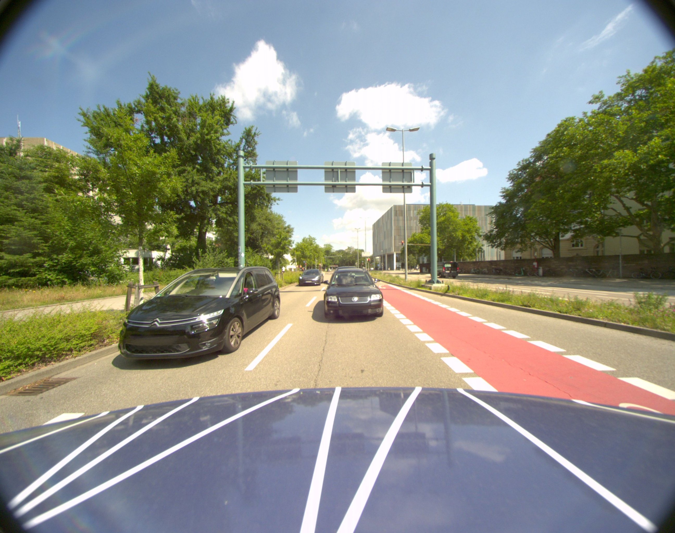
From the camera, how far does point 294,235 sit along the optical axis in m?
41.1

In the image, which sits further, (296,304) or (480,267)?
(480,267)

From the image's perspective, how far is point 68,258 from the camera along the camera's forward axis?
12170mm

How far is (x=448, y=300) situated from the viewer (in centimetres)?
1031

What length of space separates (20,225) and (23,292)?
3.33m

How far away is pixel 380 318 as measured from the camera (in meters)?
6.75

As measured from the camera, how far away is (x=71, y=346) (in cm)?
443

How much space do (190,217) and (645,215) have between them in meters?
45.1

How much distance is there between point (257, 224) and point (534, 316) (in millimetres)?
34814

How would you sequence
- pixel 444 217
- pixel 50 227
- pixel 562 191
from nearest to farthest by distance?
pixel 50 227, pixel 562 191, pixel 444 217

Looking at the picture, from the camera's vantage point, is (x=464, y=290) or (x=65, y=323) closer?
(x=65, y=323)

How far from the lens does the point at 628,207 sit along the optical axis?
27860mm

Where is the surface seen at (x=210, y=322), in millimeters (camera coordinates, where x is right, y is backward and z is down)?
(-2113, -3912, 875)

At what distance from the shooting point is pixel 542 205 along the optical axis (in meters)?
25.4

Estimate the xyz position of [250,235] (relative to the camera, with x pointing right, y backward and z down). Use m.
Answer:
(-11.88, -32.07, -4.60)

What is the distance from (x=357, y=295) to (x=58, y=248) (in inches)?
639

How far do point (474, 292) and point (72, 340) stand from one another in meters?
12.3

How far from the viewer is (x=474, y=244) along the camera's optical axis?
5224cm

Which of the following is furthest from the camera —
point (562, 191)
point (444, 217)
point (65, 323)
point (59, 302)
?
point (444, 217)

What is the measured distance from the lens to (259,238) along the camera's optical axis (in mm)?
34528

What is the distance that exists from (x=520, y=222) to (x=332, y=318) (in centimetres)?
3026

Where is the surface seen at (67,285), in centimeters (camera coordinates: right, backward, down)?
(-1424, -1241, 86)
